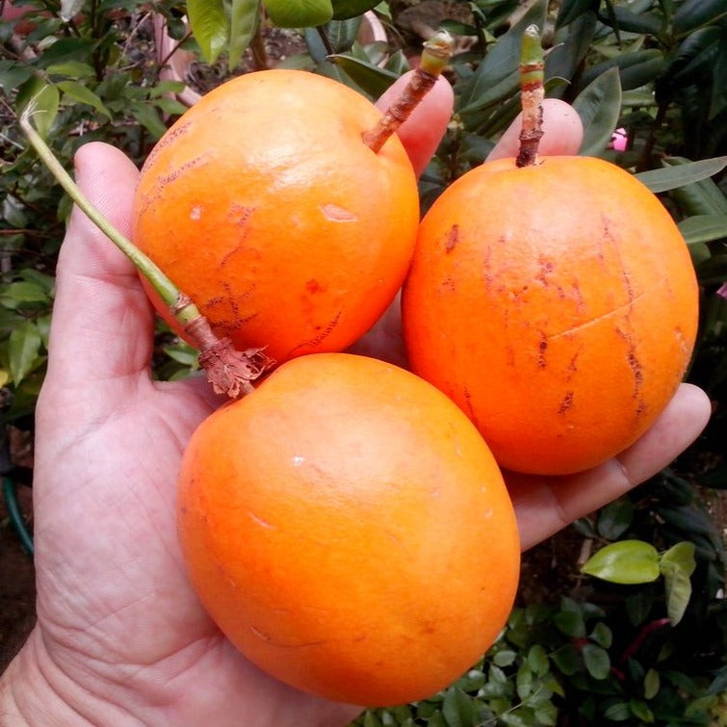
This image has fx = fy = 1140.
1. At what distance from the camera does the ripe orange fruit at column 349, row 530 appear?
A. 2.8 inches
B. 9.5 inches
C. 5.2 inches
B
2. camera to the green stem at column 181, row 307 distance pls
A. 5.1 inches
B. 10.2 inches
B
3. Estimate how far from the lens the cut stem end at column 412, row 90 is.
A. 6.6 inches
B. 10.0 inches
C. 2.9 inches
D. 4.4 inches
B
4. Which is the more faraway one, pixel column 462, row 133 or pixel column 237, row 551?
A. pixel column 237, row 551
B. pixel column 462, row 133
B
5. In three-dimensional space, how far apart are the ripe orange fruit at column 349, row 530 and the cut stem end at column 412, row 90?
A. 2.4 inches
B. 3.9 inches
B
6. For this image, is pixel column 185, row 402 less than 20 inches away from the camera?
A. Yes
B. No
A
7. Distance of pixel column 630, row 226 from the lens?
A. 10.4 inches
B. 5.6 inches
A
